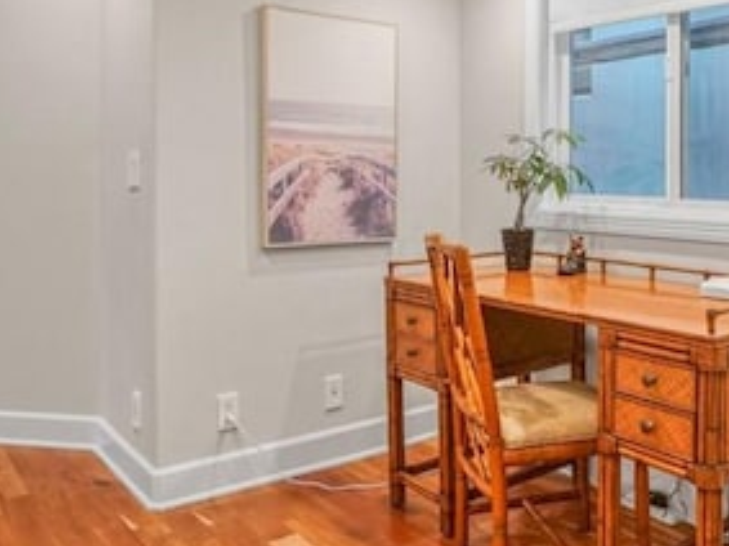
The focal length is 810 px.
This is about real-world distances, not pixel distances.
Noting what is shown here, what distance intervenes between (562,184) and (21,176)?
91.5 inches

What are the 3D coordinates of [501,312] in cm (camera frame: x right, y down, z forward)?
(49, 14, 287)

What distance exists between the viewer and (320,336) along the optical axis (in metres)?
3.32

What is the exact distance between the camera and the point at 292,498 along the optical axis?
3078 mm

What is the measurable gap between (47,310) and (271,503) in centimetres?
138

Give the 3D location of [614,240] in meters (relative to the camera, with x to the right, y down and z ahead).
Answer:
(0.91, -0.12, 2.84)

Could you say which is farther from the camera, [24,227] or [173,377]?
[24,227]

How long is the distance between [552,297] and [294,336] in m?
1.24

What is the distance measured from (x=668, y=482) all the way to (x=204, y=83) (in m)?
2.14

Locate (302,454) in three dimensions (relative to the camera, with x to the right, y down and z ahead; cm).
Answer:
(-22, 70, 330)

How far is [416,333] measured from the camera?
2.79m

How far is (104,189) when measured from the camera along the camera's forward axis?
3.55 meters

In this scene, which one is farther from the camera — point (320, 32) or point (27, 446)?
point (27, 446)

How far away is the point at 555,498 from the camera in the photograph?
2649mm

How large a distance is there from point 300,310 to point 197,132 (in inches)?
31.0

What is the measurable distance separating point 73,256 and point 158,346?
910 millimetres

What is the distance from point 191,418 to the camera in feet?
10.1

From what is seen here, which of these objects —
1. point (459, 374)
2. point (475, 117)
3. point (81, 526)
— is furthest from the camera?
point (475, 117)

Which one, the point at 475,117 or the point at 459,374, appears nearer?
the point at 459,374

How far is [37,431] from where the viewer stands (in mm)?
3738

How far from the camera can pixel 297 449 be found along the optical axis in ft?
10.8

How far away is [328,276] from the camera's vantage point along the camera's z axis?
3316 millimetres

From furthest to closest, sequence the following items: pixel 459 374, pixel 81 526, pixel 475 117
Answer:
pixel 475 117 → pixel 81 526 → pixel 459 374
